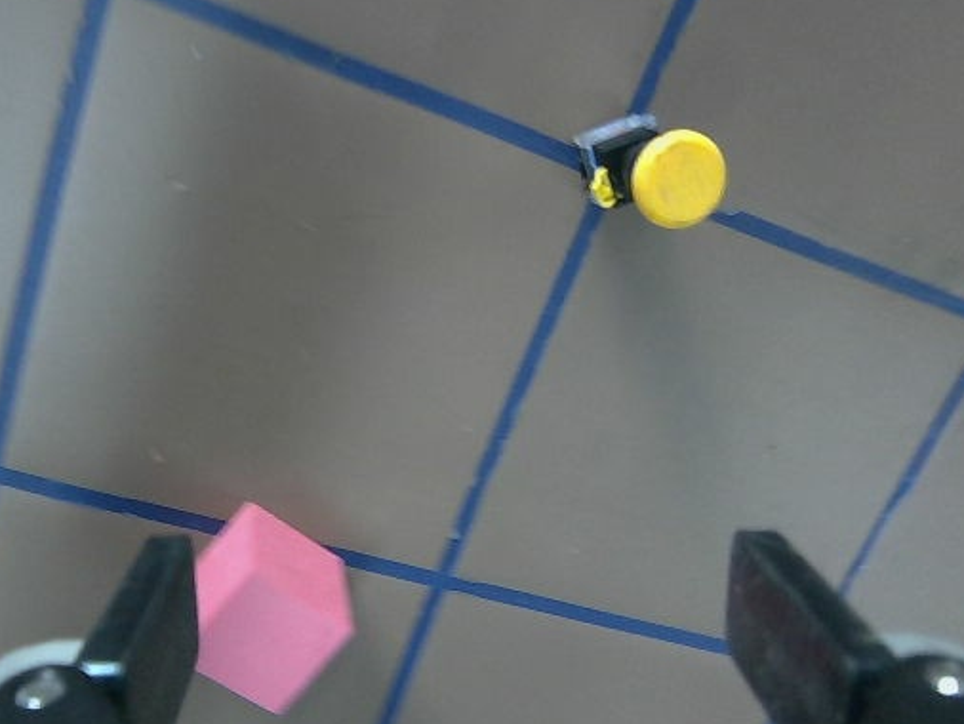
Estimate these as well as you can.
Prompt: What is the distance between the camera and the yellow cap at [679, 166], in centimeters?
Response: 34.7 cm

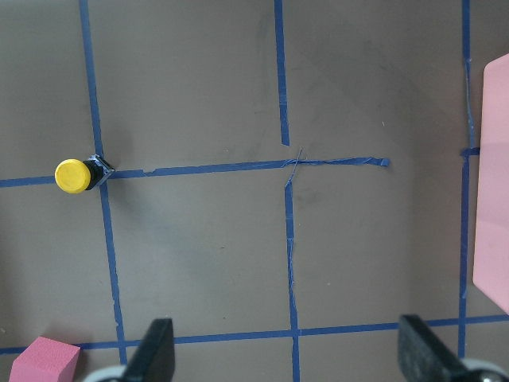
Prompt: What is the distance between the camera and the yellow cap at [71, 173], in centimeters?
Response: 40.5 cm

